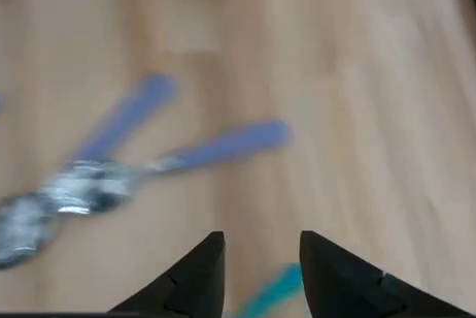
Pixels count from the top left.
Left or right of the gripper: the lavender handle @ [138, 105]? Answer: left
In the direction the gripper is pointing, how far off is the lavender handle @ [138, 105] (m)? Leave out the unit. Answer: 0.14
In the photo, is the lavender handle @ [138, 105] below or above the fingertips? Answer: above
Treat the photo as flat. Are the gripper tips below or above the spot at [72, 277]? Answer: above
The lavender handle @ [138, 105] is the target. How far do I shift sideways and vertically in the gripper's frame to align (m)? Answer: left: 0.08 and up: 0.03
